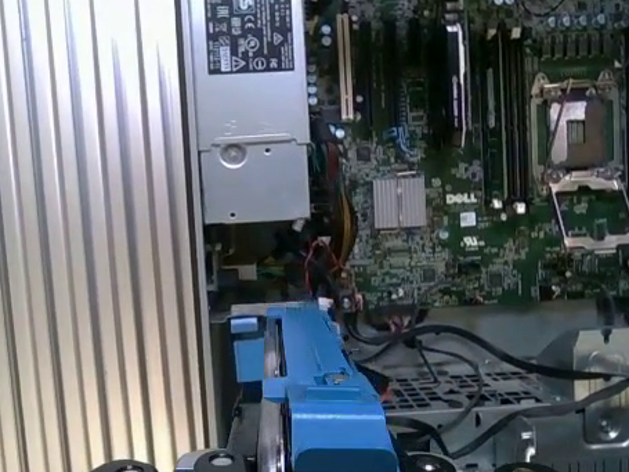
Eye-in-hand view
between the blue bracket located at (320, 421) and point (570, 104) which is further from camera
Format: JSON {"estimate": "point (570, 104)"}
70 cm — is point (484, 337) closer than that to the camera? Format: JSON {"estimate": true}
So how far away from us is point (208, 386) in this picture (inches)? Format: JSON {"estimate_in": 12.4}
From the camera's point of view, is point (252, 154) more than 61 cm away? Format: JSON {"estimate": false}
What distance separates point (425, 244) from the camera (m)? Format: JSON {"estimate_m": 0.478}
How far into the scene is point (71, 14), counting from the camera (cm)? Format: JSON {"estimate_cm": 46.5}
